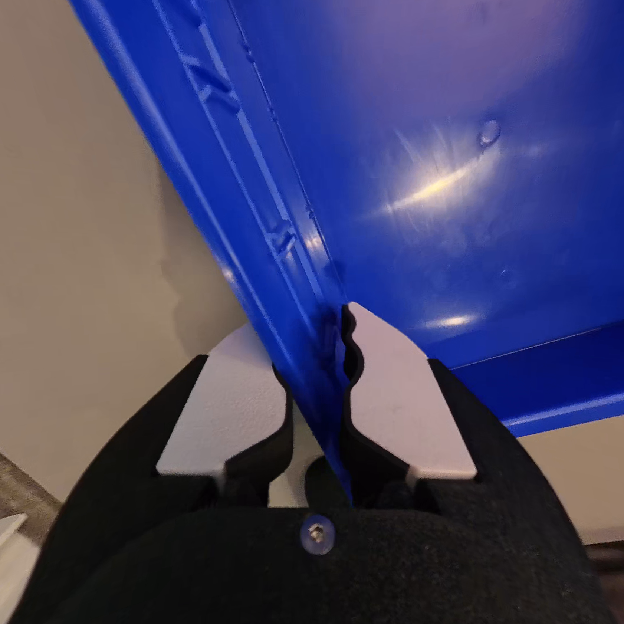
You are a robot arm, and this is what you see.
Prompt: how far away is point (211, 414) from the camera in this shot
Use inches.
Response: 2.9 inches.

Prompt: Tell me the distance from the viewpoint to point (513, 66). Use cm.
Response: 13.3 centimetres.

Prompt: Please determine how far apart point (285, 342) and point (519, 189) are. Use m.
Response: 0.148 metres.

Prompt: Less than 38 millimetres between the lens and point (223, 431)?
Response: No.

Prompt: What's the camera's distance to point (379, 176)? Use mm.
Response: 153 millimetres.

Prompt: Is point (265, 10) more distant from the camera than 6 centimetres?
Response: Yes.

